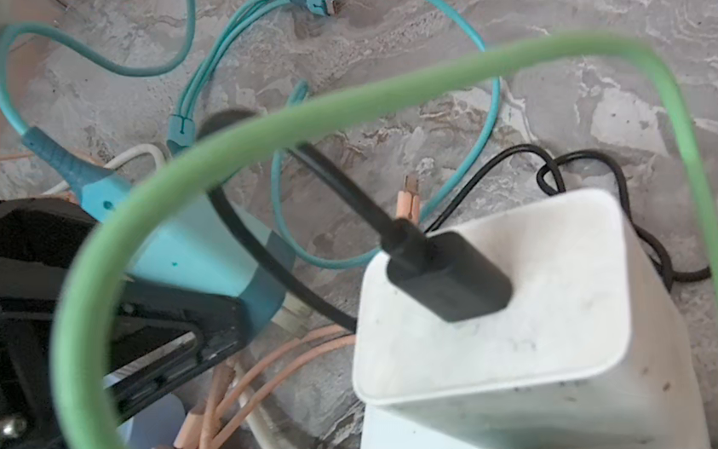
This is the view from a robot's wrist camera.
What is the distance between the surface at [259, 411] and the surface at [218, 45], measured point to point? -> Approx. 26.5cm
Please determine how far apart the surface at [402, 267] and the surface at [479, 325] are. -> Approx. 1.7cm
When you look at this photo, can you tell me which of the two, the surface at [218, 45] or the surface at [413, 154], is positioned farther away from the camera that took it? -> The surface at [218, 45]
